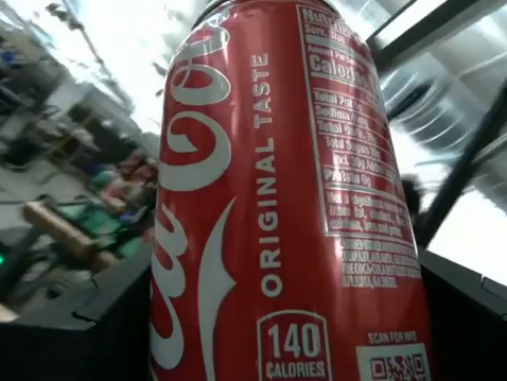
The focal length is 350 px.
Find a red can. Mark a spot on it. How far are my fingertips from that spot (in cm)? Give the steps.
Where the fingertips would meet: pixel (278, 253), depth ≈ 11.0 cm
Red can: pixel (290, 292), depth ≈ 6.2 cm
Forward = object depth − fingertip depth = 6.2 − 11.0 = -4.8 cm
Right of the fingertips ≈ -0.2 cm
Down from the fingertips ≈ -0.1 cm
Total distance = √(forward² + right² + down²) = √((-4.8)² + (-0.2)² + (-0.1)²) = 4.8 cm
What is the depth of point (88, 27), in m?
4.81
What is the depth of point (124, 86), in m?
4.94
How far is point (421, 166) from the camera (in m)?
2.77
